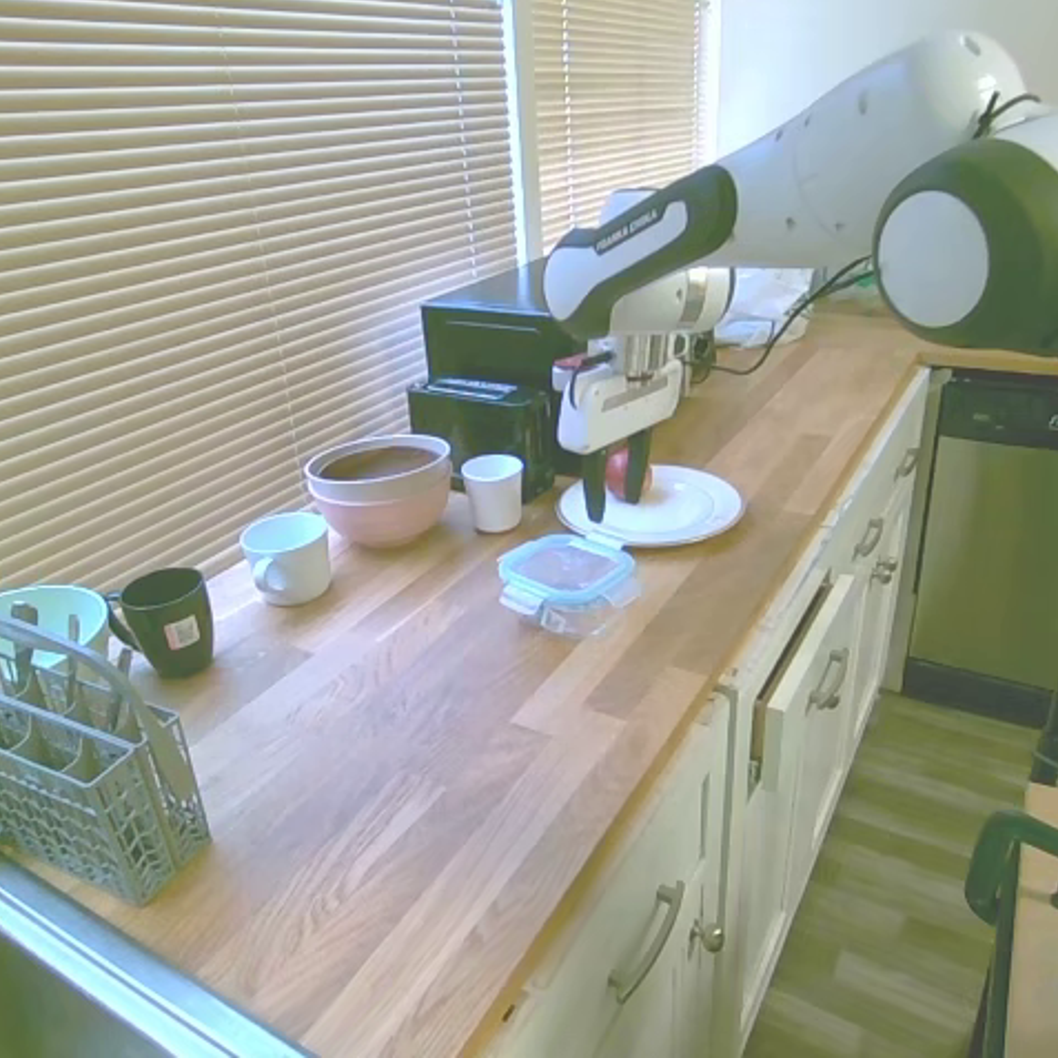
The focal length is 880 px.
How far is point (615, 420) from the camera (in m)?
0.925
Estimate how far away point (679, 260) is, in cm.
64.9
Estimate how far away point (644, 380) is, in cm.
92.4
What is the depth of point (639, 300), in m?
0.768
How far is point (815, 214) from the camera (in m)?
0.572
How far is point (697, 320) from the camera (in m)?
0.805
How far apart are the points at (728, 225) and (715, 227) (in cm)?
0.9
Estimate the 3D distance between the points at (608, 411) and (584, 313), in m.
0.168
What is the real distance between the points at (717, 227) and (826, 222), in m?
0.075
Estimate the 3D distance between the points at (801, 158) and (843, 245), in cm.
6.3
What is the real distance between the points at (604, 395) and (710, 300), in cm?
15.2
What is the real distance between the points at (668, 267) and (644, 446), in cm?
36.1
